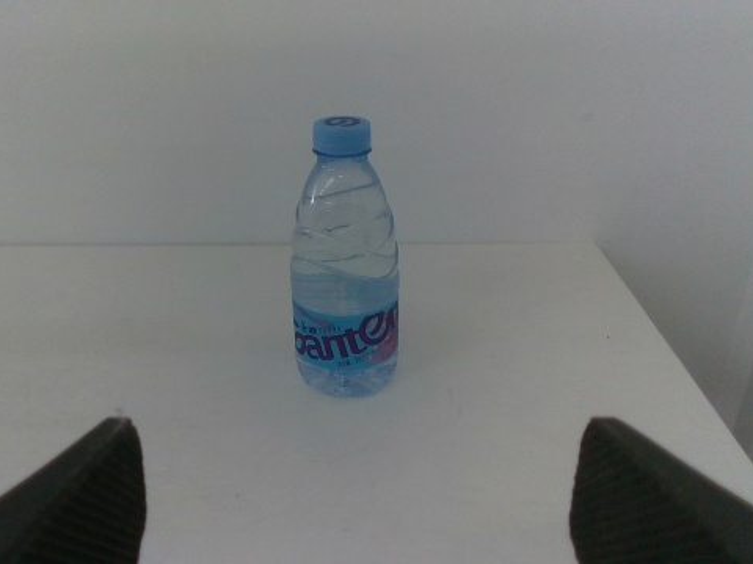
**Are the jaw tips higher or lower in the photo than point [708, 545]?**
higher

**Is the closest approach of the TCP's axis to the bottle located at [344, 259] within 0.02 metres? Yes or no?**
no

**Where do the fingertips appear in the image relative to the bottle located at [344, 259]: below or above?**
below

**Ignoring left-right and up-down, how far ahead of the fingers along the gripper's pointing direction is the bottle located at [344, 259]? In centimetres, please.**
~28.2 centimetres

